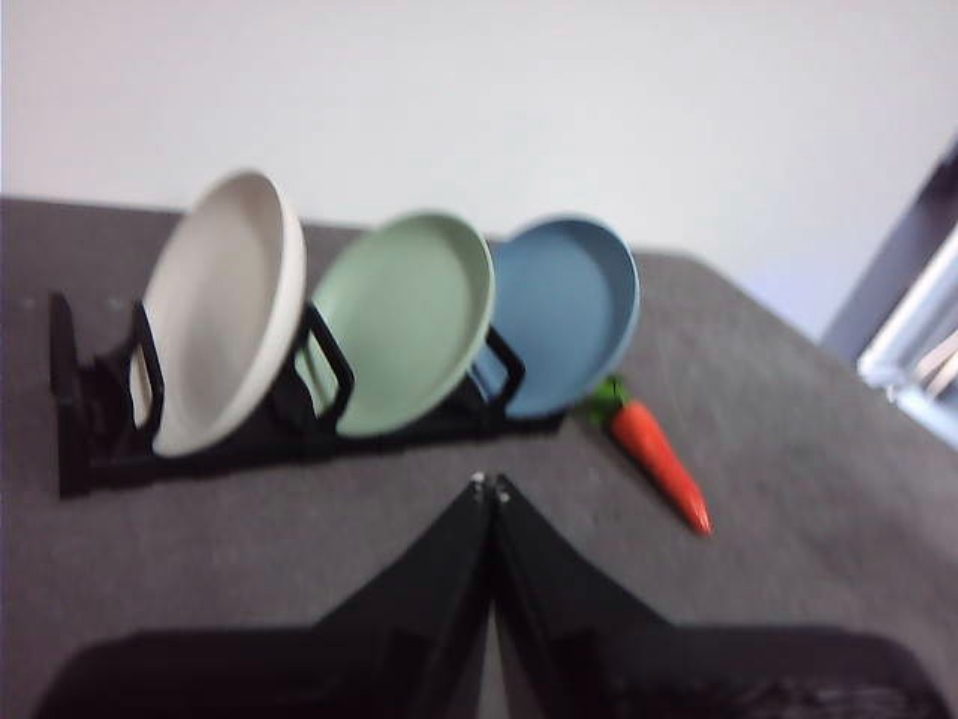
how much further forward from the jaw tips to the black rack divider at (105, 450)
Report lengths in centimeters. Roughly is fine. 28 centimeters
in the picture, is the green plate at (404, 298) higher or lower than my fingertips higher
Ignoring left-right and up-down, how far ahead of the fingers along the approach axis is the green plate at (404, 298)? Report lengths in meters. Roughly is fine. 0.44 meters
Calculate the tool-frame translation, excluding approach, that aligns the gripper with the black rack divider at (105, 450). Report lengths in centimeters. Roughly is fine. 25 centimeters left, 14 centimeters down
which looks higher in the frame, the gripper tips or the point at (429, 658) the gripper tips
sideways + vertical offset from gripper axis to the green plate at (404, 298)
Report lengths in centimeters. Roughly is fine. 7 centimeters left, 8 centimeters down
